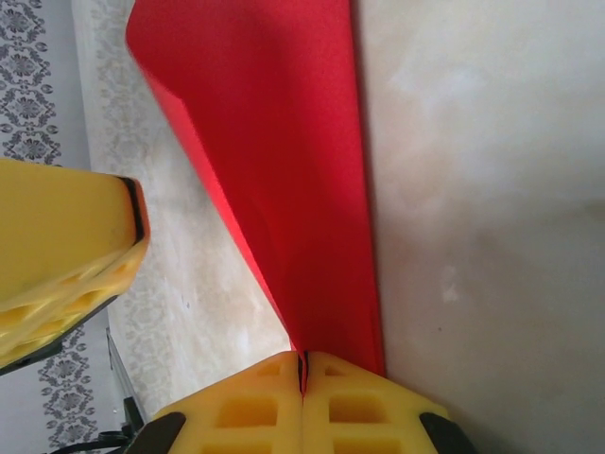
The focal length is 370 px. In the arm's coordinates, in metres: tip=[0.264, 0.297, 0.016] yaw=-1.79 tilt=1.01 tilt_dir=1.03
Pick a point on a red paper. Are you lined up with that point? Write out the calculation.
Red paper: pixel (284, 161)
Going straight down, the gripper lands at: (330, 362)
Gap right in the picture: about -0.007 m
Gap up in the picture: about 0.052 m
Picture right, in the arm's axes = (cos(yaw), sin(yaw)) = (cos(-1.79), sin(-1.79)) = (-0.217, -0.976)
Picture up, in the arm's axes = (-sin(yaw), cos(yaw)) = (0.976, -0.217)
Move = gap right * picture right + gap up * picture up = -0.007 * (-0.217, -0.976) + 0.052 * (0.976, -0.217) = (0.052, -0.004) m
Goal = tip + move = (0.264, 0.297) + (0.052, -0.004) = (0.316, 0.293) m
Distance to move = sqrt(0.052^2 + (-0.004)^2) = 0.052 m
Lined up (within 0.02 m)? 0.052 >= 0.02, so no
